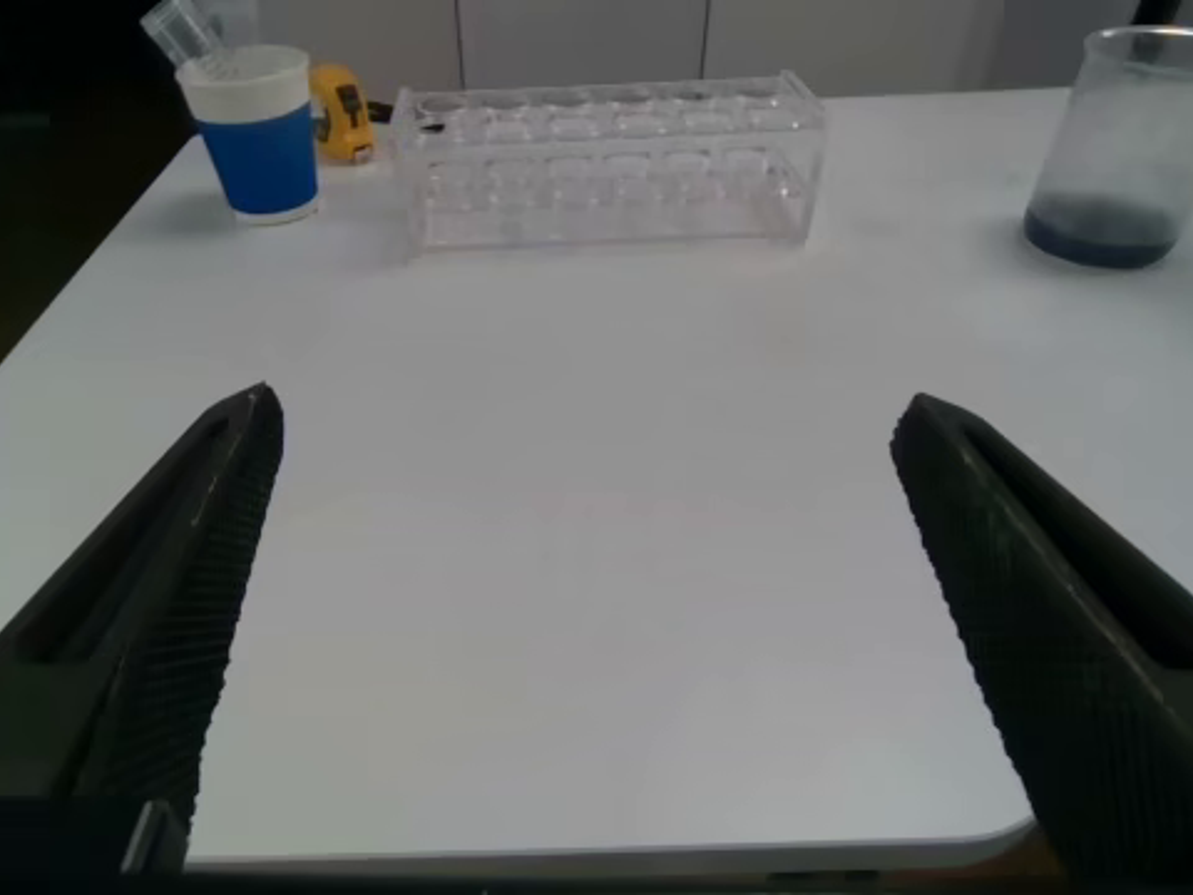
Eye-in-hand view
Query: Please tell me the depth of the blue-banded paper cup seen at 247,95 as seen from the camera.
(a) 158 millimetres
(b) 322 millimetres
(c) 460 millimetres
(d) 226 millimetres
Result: c
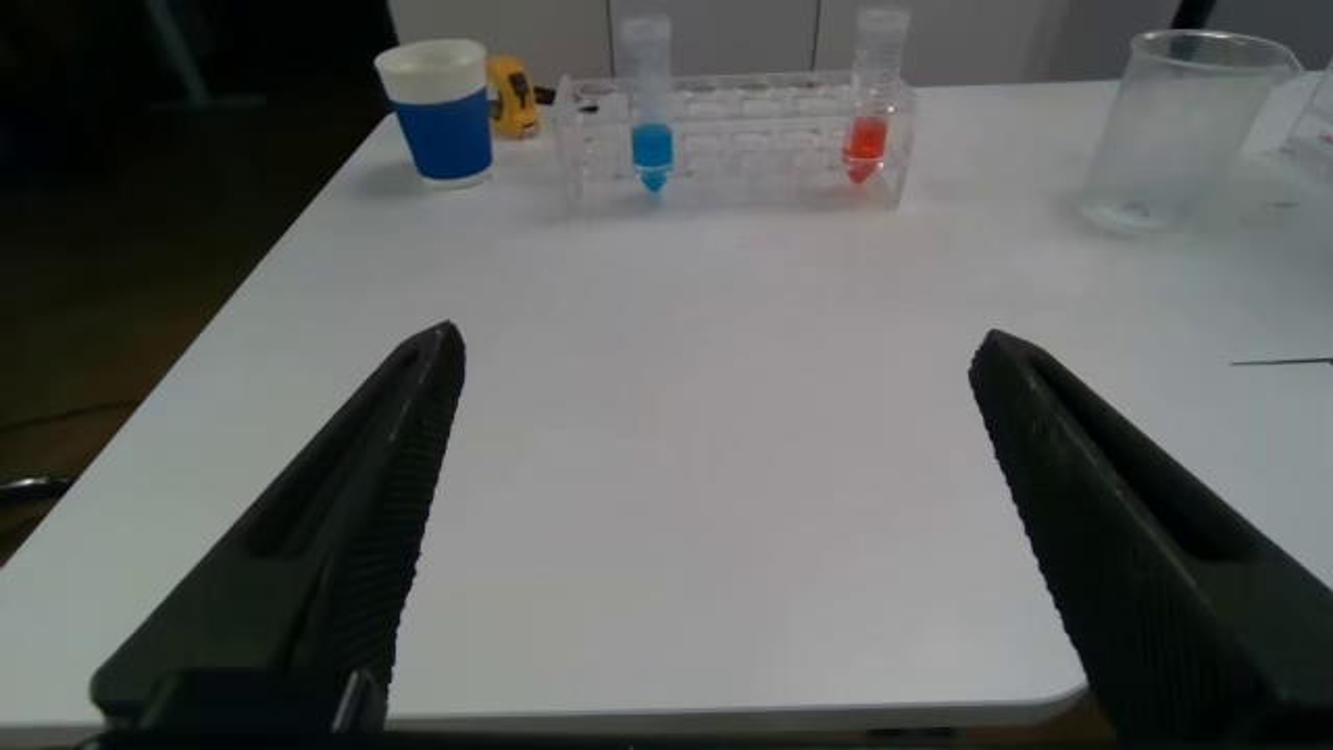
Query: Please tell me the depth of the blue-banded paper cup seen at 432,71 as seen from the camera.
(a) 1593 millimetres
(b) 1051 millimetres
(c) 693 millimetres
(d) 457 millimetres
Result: d
